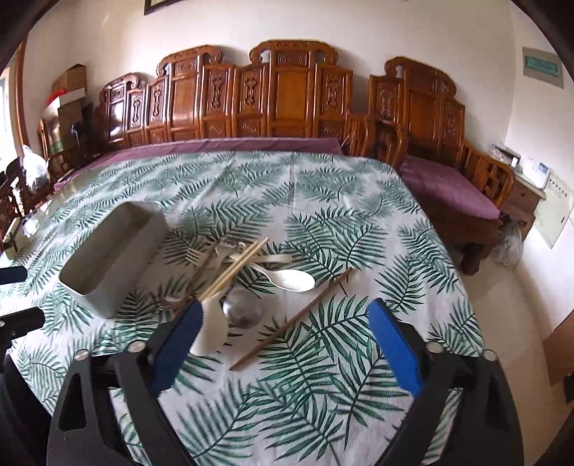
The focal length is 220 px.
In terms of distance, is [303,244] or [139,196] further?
[139,196]

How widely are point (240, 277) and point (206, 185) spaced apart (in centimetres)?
29.4

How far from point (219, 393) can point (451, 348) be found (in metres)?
0.27

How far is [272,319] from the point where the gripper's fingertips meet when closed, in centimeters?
12.4

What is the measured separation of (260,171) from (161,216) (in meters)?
0.30

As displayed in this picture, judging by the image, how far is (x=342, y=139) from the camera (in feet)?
3.77

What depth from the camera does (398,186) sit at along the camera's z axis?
51.6cm

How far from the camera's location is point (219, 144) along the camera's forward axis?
42.56 inches

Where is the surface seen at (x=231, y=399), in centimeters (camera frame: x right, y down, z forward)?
(-5.1, 15.1, 16.8)

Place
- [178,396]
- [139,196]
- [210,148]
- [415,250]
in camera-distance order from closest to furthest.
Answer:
[178,396]
[415,250]
[139,196]
[210,148]

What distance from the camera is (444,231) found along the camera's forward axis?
29.87 inches

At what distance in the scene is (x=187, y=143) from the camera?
1146mm

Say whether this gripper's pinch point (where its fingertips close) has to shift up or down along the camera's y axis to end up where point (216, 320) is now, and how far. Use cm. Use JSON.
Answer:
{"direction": "down", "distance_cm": 4.2}

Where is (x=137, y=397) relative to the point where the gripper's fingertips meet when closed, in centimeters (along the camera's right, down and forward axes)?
(-4.6, 1.0, -8.7)

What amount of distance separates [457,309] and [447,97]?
1.42 meters

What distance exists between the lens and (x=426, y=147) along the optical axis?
106.4cm

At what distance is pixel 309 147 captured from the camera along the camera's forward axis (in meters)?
1.01

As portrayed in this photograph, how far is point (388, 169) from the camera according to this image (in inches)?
23.44

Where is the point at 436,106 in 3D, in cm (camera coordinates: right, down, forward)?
(92.8, -83.3, 92.7)

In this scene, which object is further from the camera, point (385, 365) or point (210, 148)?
point (210, 148)

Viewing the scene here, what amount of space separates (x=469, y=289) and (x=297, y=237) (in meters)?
1.11

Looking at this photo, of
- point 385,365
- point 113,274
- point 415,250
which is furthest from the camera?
point 415,250

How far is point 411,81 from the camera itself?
89.3 cm

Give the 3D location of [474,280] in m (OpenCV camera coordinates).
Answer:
(1.065, 0.217, 0.895)

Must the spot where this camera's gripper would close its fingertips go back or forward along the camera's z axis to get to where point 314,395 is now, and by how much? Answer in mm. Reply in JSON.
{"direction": "forward", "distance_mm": 45}

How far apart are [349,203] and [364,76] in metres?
1.09
